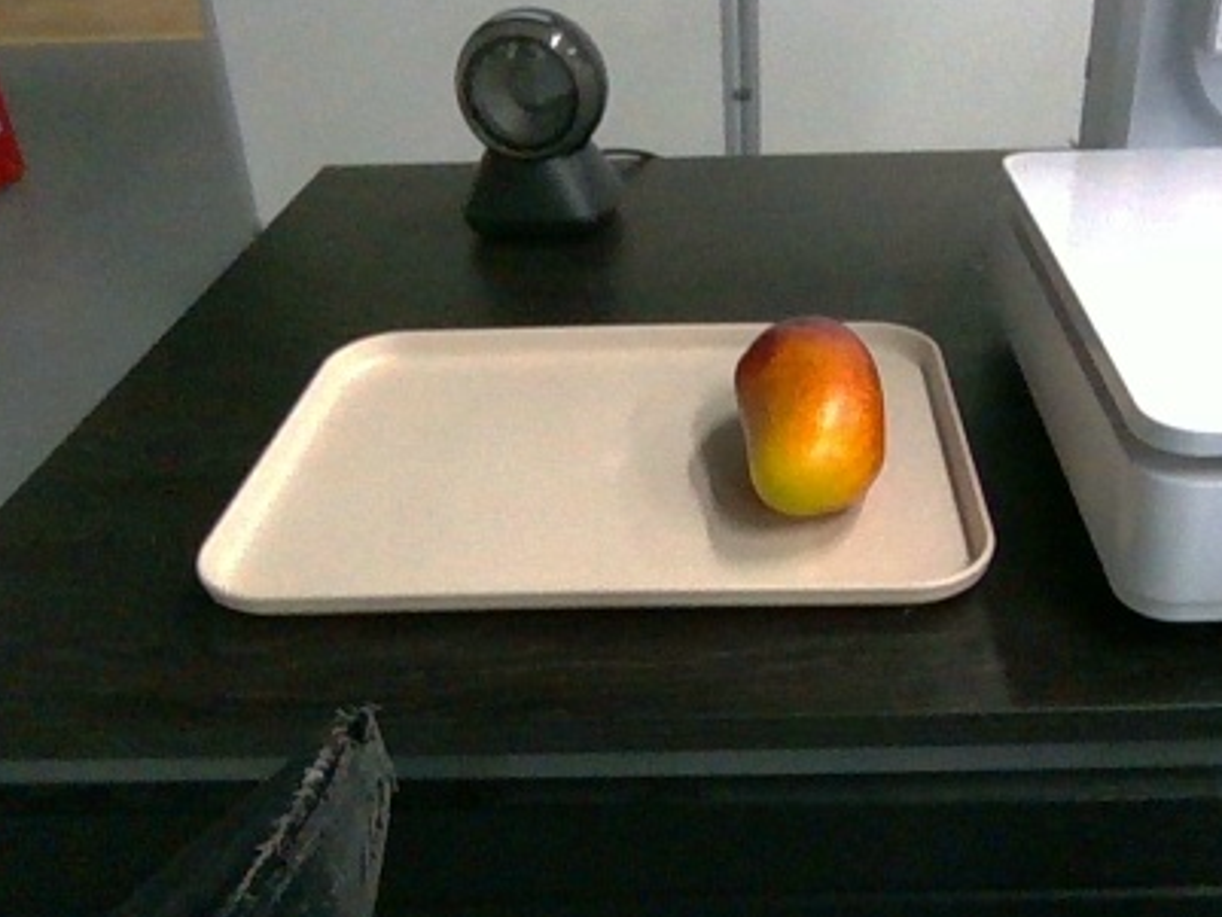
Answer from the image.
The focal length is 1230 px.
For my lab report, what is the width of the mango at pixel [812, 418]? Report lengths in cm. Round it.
About 6 cm, judging by the image.
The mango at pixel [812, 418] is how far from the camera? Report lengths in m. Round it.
About 0.47 m from the camera.
